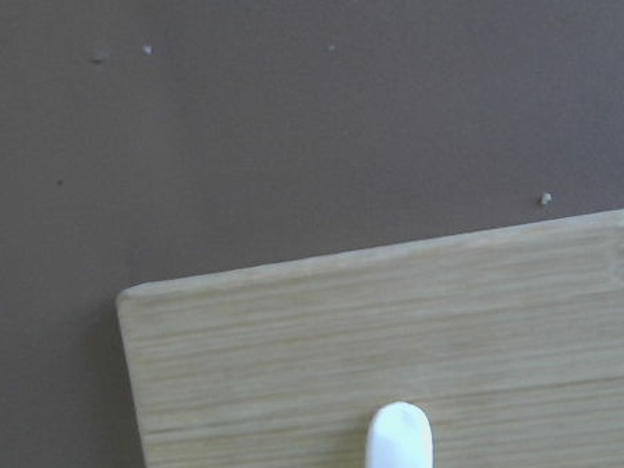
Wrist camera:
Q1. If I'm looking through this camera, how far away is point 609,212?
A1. around 6.7 inches

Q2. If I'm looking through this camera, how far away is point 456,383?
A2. around 6.7 inches

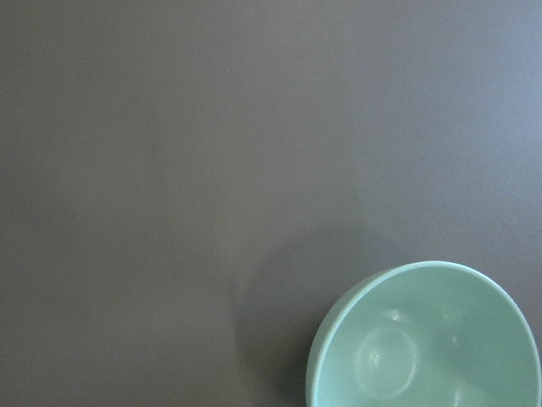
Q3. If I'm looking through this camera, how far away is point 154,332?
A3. around 8.5 inches

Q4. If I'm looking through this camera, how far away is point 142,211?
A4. around 8.6 inches

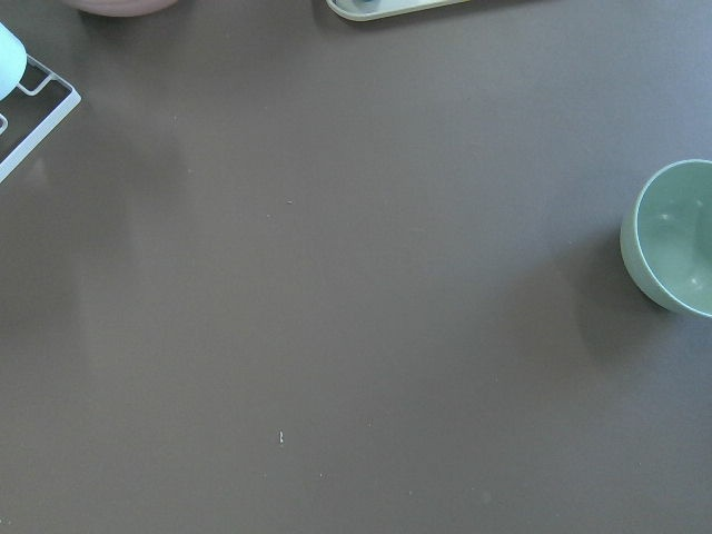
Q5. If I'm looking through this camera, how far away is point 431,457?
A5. around 15.8 inches

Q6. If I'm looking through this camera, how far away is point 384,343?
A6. around 16.5 inches

